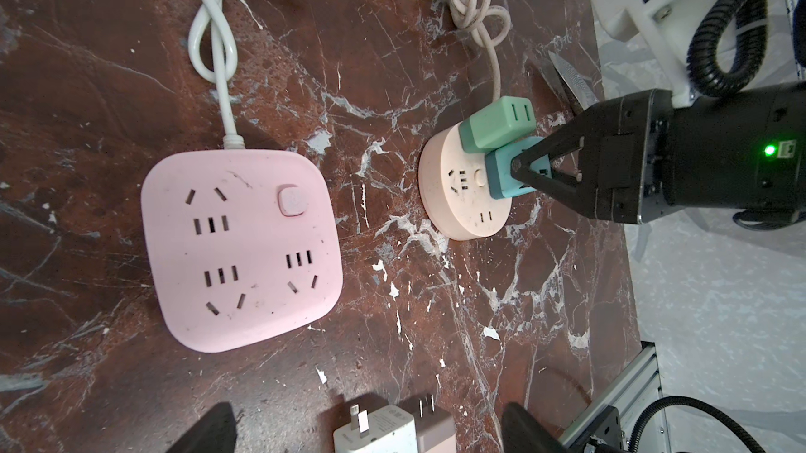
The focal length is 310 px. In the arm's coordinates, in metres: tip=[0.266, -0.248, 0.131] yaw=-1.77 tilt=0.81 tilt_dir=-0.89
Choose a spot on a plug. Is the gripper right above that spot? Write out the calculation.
Plug: pixel (375, 444)
Where the gripper would land: (262, 355)
Gap right in the image ≈ 0.065 m
Gap up in the image ≈ -0.055 m
Image right, in the arm's axes = (cos(yaw), sin(yaw)) = (cos(-1.77), sin(-1.77)) = (-0.198, -0.980)
Image up, in the arm's axes = (-sin(yaw), cos(yaw)) = (0.980, -0.198)
Move = gap right × image right + gap up × image up = 0.065 × (-0.198, -0.980) + (-0.055) × (0.980, -0.198) = (-0.067, -0.053) m
New position = tip + move = (0.266, -0.248) + (-0.067, -0.053) = (0.199, -0.301) m
Length of the move = √((-0.067)² + (-0.053)²) = 0.085 m
Lined up (within 0.02 m)? 0.085 ≥ 0.02, so no
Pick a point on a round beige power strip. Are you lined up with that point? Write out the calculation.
Round beige power strip: pixel (465, 214)
Where the gripper would land: (262, 355)
Gap right in the image ≈ 0.159 m
Gap up in the image ≈ 0.098 m
Image right, in the arm's axes = (cos(yaw), sin(yaw)) = (cos(-1.77), sin(-1.77)) = (-0.198, -0.980)
Image up, in the arm's axes = (-sin(yaw), cos(yaw)) = (0.980, -0.198)
Move = gap right × image right + gap up × image up = 0.159 × (-0.198, -0.980) + 0.098 × (0.980, -0.198) = (0.065, -0.175) m
New position = tip + move = (0.266, -0.248) + (0.065, -0.175) = (0.331, -0.423) m
Length of the move = √(0.065² + (-0.175)²) = 0.187 m
Lined up (within 0.02 m)? 0.187 ≥ 0.02, so no
